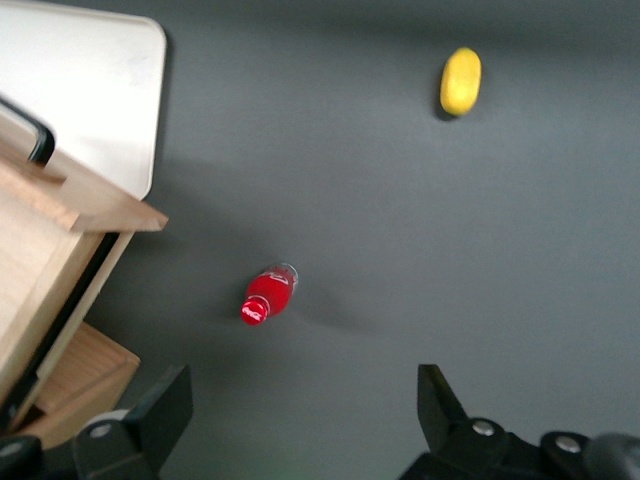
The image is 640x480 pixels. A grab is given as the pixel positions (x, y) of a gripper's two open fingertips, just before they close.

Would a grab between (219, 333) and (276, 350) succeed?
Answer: No

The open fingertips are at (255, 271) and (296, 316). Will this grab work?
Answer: No

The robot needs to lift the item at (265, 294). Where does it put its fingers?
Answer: [[231, 294], [290, 308]]

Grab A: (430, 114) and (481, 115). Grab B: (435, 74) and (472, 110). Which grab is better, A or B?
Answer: B

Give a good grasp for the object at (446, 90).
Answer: [[434, 79], [481, 86]]

